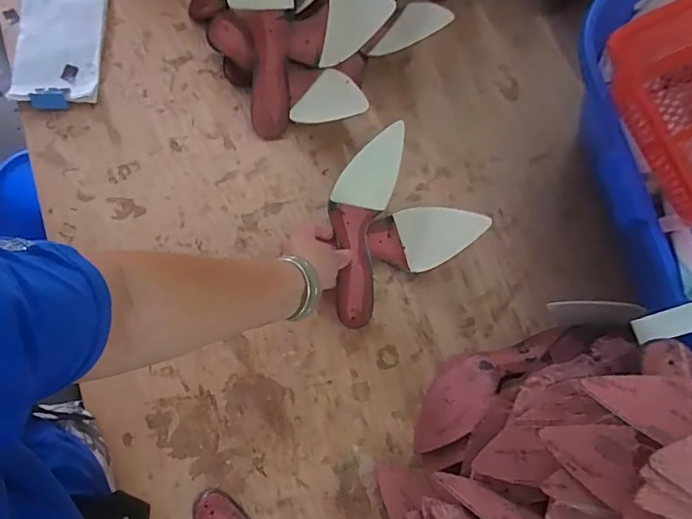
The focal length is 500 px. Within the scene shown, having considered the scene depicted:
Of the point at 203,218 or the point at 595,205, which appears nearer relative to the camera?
the point at 203,218

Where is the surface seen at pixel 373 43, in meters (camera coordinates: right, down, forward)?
(0.031, -0.301, 0.776)

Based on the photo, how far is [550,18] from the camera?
863mm

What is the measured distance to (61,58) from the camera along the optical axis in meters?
0.743

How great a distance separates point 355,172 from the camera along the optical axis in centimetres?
68.4

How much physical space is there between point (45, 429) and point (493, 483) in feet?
1.542

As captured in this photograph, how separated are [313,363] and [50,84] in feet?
1.872

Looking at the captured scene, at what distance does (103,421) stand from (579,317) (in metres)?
0.623

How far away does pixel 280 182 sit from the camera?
732 millimetres

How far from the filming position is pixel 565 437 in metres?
0.508

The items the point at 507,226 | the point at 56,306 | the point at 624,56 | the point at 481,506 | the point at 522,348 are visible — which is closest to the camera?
the point at 56,306

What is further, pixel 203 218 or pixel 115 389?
pixel 203 218

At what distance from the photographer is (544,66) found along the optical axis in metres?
0.843

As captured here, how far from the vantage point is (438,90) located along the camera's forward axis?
81.2 cm

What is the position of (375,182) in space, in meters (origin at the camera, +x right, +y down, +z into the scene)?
(0.033, -0.098, 0.700)

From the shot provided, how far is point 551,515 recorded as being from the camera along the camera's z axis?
510 millimetres

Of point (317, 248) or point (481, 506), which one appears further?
point (317, 248)

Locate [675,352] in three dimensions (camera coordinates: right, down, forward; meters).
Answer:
(0.294, 0.090, 0.505)

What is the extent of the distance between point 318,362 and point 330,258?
14.2 cm

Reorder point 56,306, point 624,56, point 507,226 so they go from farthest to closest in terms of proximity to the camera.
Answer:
point 507,226 → point 624,56 → point 56,306

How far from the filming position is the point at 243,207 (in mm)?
711

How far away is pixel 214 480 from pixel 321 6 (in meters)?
0.677

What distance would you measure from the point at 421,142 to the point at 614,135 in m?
0.245
